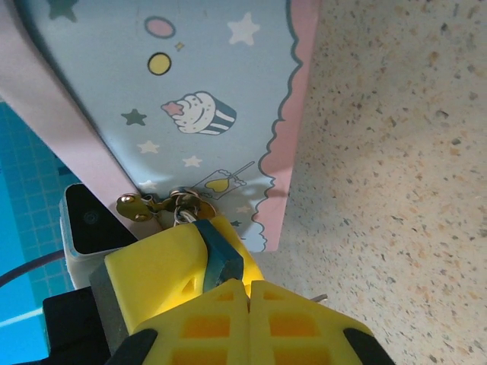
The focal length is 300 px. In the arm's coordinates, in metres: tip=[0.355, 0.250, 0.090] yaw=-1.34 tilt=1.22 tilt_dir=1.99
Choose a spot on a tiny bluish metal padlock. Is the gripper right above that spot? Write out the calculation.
Tiny bluish metal padlock: pixel (217, 257)
Spot straight below the gripper: (439, 230)
Error right in the picture ≈ -0.013 m
Error up in the picture ≈ 0.006 m (measured parallel to the ground, though from here the point appears below the landing spot)
Picture right, in the arm's axes = (cos(yaw), sin(yaw)) = (cos(-1.34), sin(-1.34)) = (0.229, -0.973)
Picture up, in the arm's axes = (-sin(yaw), cos(yaw)) = (0.973, 0.229)
Move = error right × picture right + error up × picture up = -0.013 × (0.229, -0.973) + 0.006 × (0.973, 0.229) = (0.003, 0.014) m
New position = tip + move = (0.355, 0.250) + (0.003, 0.014) = (0.358, 0.264) m
Distance to move = √(0.003² + 0.014²) = 0.014 m
Lined up (within 0.02 m)? 0.014 < 0.02, so yes
